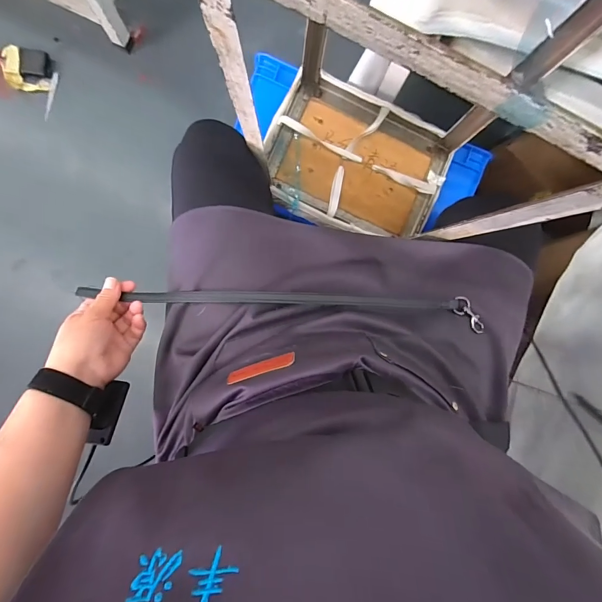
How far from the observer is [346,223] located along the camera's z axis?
64.6cm

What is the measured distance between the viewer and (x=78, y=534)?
0.136 m

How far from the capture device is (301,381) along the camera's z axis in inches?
12.71

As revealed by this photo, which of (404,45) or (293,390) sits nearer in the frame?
(404,45)

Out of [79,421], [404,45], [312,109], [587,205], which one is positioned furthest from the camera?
[312,109]

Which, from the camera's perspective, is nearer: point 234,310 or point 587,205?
point 587,205

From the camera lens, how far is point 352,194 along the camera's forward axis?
66.7 centimetres

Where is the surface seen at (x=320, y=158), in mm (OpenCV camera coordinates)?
(39, -284, 665)

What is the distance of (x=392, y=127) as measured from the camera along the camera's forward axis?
69.8cm

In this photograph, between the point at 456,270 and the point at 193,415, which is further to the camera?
the point at 456,270

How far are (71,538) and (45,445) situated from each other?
216 mm

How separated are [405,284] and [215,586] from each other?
408mm

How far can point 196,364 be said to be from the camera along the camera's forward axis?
367 mm

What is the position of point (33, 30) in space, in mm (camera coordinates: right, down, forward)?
(-804, -813, 1004)

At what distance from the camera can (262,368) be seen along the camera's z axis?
326 mm

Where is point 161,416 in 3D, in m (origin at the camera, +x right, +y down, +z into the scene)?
(-0.167, 0.138, 0.401)

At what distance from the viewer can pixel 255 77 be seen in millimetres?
685

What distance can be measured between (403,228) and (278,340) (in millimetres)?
436

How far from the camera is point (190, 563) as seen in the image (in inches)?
4.71

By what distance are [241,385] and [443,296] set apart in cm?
28.2

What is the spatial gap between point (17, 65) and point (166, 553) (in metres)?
1.408

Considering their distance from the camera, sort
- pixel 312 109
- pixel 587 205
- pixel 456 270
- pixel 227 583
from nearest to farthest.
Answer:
1. pixel 227 583
2. pixel 587 205
3. pixel 456 270
4. pixel 312 109

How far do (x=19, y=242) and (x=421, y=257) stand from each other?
4.837 feet
